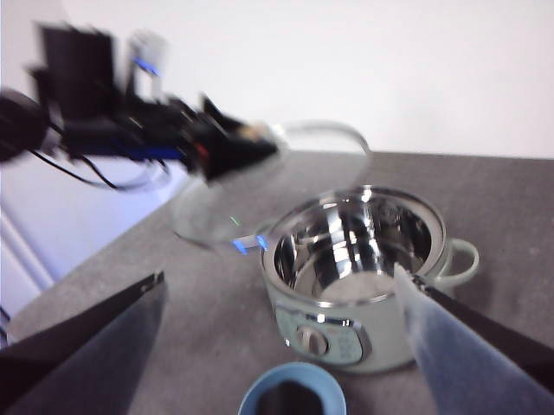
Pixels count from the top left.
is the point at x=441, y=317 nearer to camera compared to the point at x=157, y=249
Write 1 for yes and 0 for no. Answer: 1
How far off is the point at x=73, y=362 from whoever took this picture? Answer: about 80 millimetres
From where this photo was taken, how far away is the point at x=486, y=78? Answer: about 736 millimetres
